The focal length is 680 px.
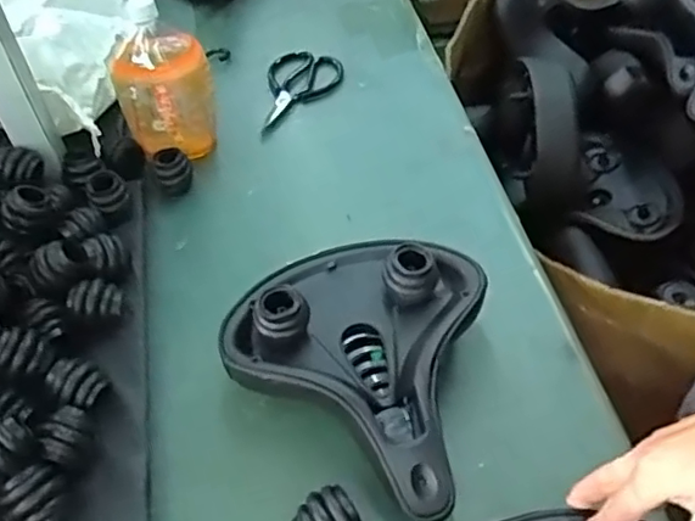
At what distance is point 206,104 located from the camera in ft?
2.62

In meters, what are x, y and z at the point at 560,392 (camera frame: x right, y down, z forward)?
(0.191, 0.118, 0.630)

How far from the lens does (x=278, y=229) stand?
76.8cm

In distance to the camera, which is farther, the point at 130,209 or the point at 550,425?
the point at 130,209

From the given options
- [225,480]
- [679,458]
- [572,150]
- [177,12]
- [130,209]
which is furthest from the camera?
[177,12]

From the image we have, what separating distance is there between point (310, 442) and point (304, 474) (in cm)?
3.1

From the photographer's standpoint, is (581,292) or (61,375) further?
(581,292)

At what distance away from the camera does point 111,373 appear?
2.045 feet

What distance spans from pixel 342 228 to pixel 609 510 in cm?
41.4

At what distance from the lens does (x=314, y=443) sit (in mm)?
611

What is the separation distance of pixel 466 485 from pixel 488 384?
0.09m

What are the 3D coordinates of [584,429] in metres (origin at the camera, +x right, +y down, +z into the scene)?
(0.207, 0.147, 0.614)

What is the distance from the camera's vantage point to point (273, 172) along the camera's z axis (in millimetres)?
818

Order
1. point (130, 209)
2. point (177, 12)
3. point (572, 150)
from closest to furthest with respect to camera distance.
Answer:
1. point (130, 209)
2. point (572, 150)
3. point (177, 12)

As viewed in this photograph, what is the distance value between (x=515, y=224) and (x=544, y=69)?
1.037 ft

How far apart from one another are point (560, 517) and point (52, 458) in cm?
39.4

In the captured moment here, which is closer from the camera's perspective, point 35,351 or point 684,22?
point 35,351

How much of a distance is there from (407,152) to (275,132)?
172 millimetres

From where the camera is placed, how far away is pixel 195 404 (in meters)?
0.63

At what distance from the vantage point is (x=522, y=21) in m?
1.13

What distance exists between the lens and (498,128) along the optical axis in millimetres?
1094

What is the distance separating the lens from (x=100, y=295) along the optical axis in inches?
25.36

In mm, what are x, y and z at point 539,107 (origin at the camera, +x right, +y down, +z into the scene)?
(268, -214, 960)
